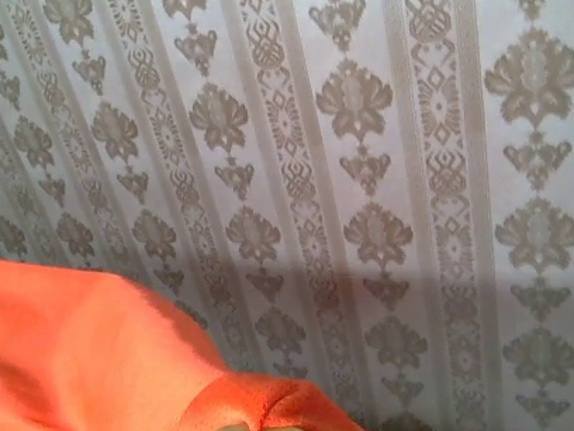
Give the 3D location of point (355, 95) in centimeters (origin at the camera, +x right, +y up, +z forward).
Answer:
(5.8, 10.4, 48.8)

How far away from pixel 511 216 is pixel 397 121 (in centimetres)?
12.7

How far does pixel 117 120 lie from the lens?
0.609 meters

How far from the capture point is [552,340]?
52.3 centimetres

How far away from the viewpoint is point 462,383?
0.589m

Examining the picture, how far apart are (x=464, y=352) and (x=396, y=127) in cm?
24.7

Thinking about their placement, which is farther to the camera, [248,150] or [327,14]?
[248,150]

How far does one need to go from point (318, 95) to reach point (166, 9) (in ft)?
0.549

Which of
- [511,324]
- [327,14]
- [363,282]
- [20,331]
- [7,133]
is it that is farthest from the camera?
[7,133]

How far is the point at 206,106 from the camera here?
0.554 metres

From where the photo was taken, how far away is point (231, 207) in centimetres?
60.2

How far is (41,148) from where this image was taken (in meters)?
0.681

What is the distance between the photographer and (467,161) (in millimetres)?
476

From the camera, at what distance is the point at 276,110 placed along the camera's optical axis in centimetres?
52.5

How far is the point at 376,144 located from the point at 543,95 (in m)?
0.137

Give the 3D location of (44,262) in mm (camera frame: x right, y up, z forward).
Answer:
(-365, -71, 797)

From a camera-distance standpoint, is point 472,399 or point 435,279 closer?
point 435,279

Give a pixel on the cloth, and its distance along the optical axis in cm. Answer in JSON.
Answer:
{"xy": [18, 385], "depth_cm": 25.4}
